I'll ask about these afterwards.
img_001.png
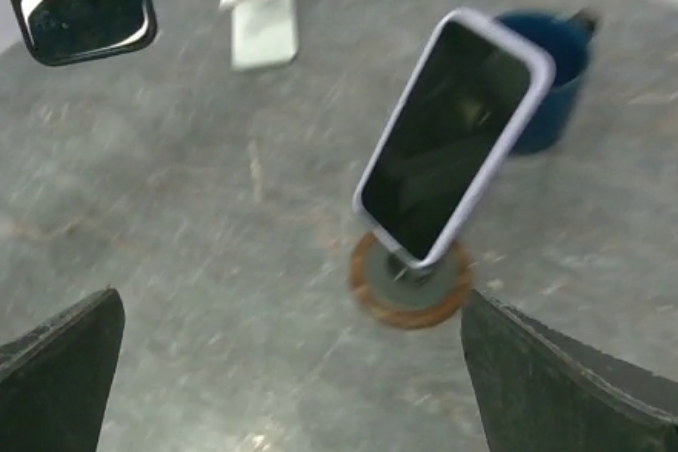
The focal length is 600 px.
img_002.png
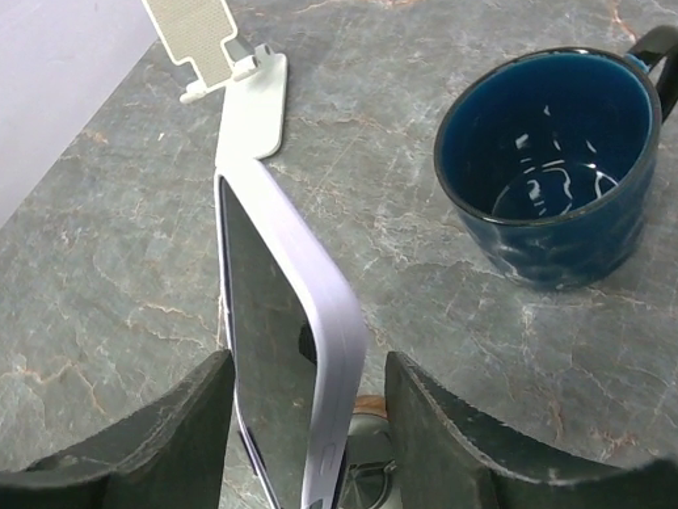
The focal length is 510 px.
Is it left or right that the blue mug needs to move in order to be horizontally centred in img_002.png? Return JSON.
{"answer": "left"}

